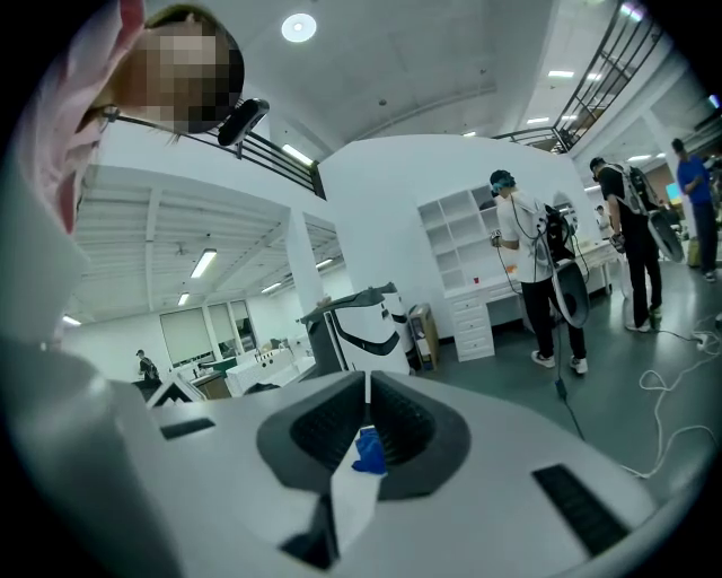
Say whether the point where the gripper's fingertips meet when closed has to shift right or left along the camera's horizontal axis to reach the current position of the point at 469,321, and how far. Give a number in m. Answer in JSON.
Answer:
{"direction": "right", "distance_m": 1.091}

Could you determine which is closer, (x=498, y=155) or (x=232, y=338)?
(x=498, y=155)

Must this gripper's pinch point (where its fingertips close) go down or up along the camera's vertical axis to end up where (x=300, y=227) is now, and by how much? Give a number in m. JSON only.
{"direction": "up", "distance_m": 0.827}

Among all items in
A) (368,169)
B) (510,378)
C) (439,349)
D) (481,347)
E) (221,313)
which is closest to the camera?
(510,378)

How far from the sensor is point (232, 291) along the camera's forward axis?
526.3cm

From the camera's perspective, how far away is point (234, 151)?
1432 mm

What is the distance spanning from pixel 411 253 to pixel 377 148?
1.88m

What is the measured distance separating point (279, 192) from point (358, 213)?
123.3 centimetres

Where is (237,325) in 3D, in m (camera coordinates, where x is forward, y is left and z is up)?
(5.614, 4.941, -1.453)

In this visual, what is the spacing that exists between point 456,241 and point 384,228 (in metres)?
1.04

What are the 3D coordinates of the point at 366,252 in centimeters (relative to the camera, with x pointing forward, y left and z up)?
(263.0, -0.7, 55.8)

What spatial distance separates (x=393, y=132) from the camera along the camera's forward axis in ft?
15.72

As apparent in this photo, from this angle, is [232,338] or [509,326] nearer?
[509,326]

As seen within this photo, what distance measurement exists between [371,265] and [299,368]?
173.1 centimetres

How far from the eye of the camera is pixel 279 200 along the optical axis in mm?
1817

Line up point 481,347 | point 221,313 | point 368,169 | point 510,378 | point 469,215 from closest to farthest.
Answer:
point 510,378
point 481,347
point 469,215
point 368,169
point 221,313

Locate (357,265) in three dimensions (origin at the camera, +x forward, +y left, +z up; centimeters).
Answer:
(272.0, 13.8, 35.6)

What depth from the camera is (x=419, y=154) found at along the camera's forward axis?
2125 millimetres

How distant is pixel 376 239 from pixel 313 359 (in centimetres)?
186.8

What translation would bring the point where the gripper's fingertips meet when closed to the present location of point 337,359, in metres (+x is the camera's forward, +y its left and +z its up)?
(1.161, 0.210, -0.506)

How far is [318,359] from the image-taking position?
4.500 feet

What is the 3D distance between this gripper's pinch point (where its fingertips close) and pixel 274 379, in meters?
1.88

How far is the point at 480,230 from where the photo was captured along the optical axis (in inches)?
73.03

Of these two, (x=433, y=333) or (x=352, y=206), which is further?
(x=352, y=206)

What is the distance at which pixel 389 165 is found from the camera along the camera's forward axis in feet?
7.60

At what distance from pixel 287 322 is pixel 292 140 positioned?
666.6cm

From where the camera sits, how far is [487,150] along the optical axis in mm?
1721
